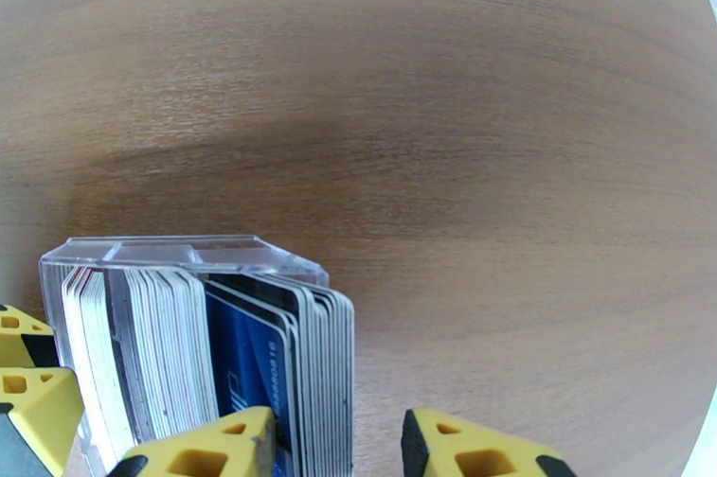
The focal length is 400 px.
**Question:** If the robot grabbed the credit cards seen at <164, 345> when it meant to grab the outermost cards seen at <324, 356>, did it err to the left or right?
A: left B: right
**Answer:** A

**Question:** If the credit cards seen at <164, 345> drifted to the right in the image, would it gain clearance from the outermost cards seen at <324, 356>?
A: yes B: no
**Answer:** B

